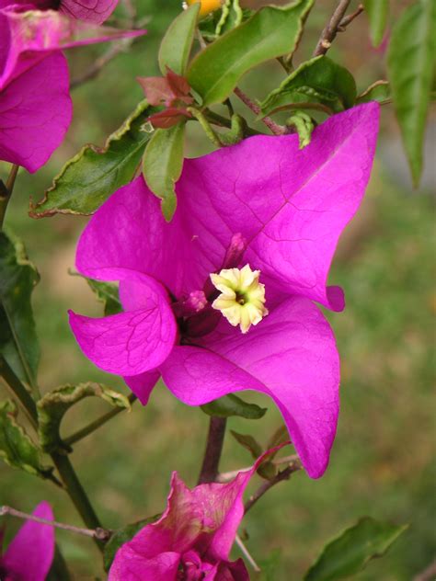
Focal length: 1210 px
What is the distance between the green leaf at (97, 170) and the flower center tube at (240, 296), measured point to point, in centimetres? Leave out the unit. 2.6
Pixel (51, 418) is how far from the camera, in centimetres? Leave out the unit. 17.2
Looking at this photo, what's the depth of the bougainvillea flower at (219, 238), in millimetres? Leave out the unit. 170
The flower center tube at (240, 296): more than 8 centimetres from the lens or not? yes
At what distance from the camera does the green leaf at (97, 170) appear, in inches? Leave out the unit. 6.1
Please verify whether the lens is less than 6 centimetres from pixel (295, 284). no
